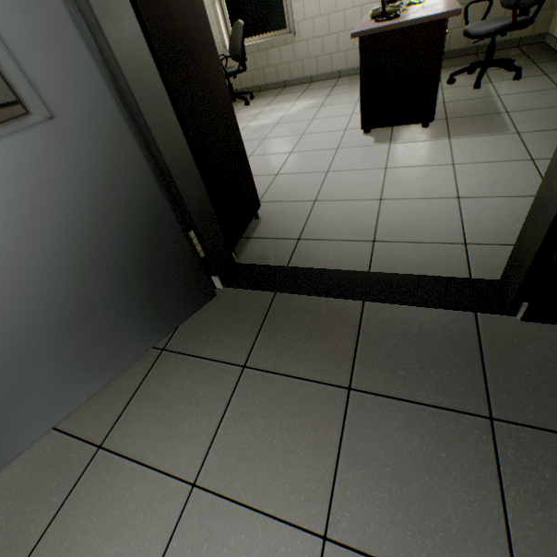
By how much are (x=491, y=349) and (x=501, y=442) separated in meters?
0.37

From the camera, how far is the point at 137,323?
147cm

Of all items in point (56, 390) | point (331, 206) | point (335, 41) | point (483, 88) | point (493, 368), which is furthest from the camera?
point (335, 41)

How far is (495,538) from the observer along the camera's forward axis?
853 millimetres

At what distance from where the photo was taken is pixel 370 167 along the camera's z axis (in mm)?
2603

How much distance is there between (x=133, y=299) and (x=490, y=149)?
2826mm

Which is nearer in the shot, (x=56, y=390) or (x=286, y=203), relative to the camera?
(x=56, y=390)

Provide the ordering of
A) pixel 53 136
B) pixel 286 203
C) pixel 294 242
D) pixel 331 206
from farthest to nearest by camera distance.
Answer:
1. pixel 286 203
2. pixel 331 206
3. pixel 294 242
4. pixel 53 136

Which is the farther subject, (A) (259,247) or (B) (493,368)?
(A) (259,247)

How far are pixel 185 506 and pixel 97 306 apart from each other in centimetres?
88

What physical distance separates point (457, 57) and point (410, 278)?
486 cm

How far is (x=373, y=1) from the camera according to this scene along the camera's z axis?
435cm

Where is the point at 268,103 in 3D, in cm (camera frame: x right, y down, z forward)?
(-16, -289, 490)

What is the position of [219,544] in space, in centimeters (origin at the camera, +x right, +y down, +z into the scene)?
(-19, 88, 96)

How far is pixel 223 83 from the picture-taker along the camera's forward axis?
68.6 inches

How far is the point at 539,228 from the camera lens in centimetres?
109

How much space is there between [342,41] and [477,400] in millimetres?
5640

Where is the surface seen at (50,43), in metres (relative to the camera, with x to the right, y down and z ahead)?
(-0.70, -0.72, 0.90)

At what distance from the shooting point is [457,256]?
5.42 feet

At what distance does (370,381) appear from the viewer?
1251 millimetres

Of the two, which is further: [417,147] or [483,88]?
[483,88]

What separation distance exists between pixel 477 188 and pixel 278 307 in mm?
1633

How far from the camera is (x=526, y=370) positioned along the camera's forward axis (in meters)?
1.16
